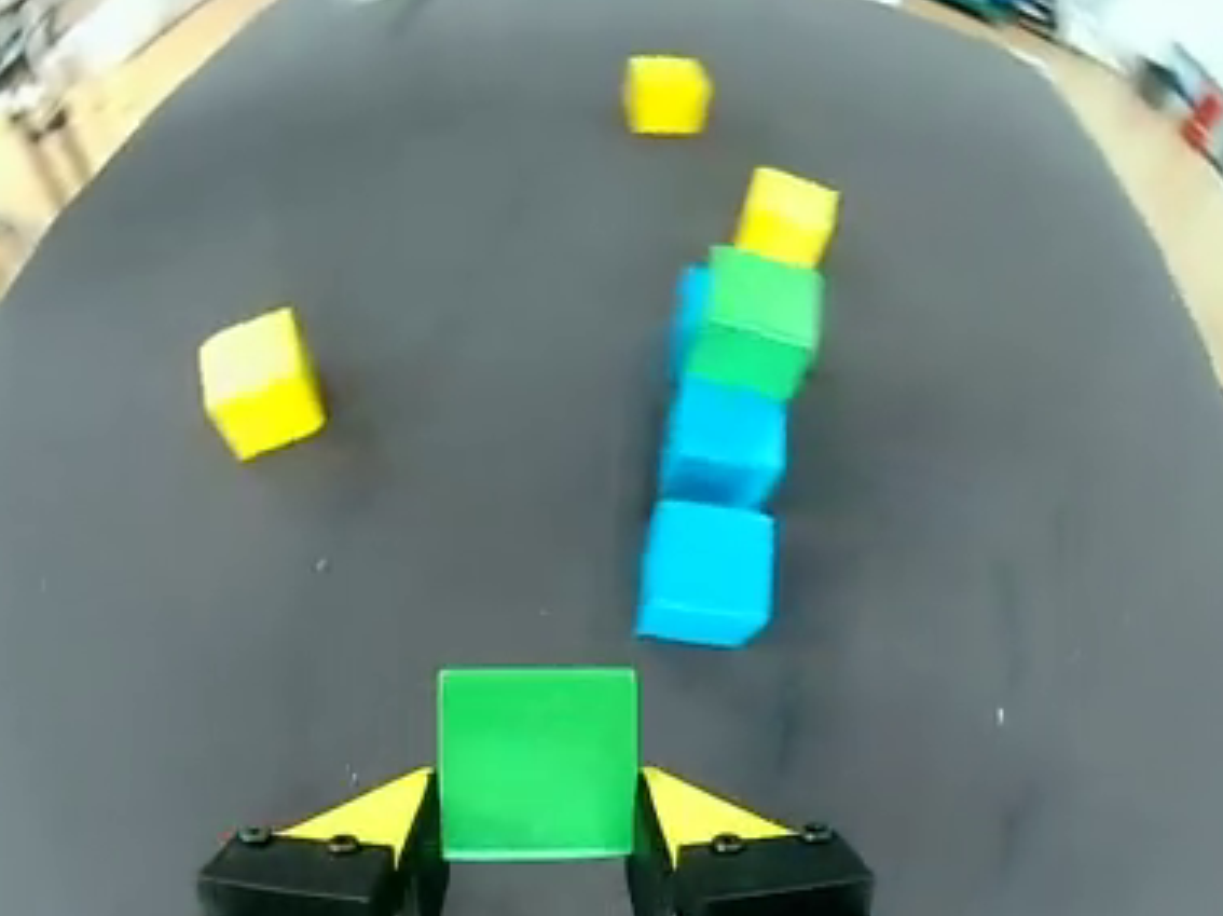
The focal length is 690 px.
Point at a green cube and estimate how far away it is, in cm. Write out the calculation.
Location: (535, 759)
Edge pixels: (438, 765), (639, 765)
Apparent size = 639 − 438 = 201 px
Real size ≈ 3.0 cm
Distance from the camera = focal length × real size / apparent size = 690 × 3.0 / 201 = 10.3 cm
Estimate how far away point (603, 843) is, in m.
0.096
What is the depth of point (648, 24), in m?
0.358
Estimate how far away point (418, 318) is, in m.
0.240
